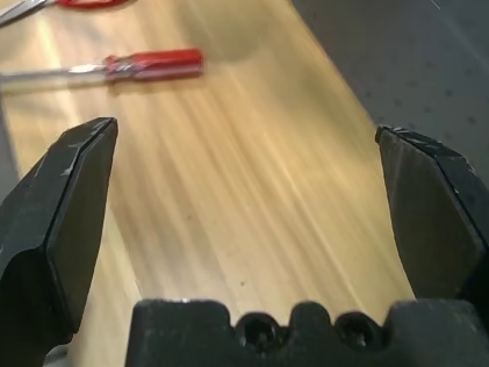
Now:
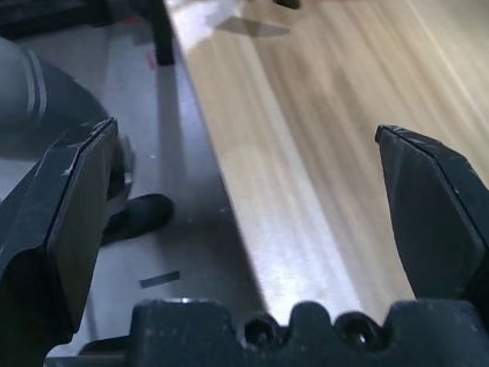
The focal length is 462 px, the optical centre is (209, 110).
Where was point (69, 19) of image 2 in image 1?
out of view
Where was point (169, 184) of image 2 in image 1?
hidden
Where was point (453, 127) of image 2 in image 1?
[274, 208]
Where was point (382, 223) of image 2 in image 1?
hidden
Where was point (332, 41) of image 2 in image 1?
[165, 131]
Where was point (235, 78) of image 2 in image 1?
hidden
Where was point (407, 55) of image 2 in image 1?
[234, 140]
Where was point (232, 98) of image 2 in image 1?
hidden
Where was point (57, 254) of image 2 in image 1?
on the gripper
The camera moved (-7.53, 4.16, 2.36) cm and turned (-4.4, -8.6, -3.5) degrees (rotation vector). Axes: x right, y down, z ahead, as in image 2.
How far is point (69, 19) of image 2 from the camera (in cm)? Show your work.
Same point in image 1: out of view, so can't triangulate
Depth by eye: about 106.5 cm
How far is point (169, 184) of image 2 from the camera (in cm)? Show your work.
Same point in image 1: hidden, so can't triangulate
Depth by eye: about 94.9 cm
